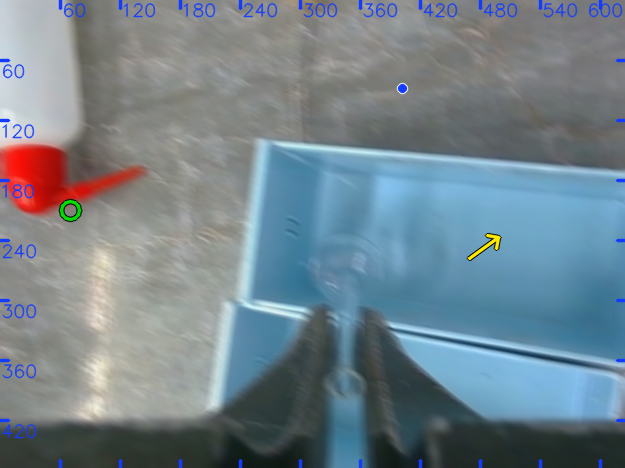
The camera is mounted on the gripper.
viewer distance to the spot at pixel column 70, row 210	37 centimetres
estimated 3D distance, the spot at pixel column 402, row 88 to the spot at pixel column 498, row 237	10 centimetres
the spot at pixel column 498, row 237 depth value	28 centimetres
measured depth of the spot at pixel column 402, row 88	30 centimetres
